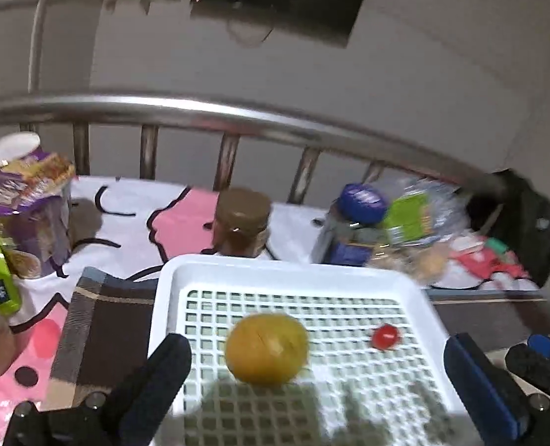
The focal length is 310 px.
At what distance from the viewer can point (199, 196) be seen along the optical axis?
479 millimetres

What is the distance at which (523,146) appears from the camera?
1.555 meters

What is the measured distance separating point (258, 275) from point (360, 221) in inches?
5.19

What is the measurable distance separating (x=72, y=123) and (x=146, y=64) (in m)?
1.078

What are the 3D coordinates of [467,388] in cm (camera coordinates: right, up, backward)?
(6.1, -5.3, -7.2)

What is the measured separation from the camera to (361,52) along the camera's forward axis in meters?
1.316

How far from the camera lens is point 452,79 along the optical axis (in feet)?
4.533

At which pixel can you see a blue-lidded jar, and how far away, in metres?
(354,224), 0.347 metres

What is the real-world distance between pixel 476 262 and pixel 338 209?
1.280ft

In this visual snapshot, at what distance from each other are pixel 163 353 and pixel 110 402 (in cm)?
2.8

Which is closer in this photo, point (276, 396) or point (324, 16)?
point (276, 396)

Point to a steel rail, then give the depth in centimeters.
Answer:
[223, 112], 46.1 centimeters

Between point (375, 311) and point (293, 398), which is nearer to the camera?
point (293, 398)

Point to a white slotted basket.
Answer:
[163,303]

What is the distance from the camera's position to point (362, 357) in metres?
0.287

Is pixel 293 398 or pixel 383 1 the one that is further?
pixel 383 1

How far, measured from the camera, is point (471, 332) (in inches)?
14.08

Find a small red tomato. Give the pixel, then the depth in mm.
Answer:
[384, 336], 289 mm

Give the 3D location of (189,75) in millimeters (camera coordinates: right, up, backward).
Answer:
(-436, 726, -1338)

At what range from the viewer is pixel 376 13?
118.4cm

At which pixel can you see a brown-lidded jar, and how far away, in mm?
(242,224), 359 mm

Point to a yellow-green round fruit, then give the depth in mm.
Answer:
[267, 348], 205 mm

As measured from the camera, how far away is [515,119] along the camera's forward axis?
59.50 inches
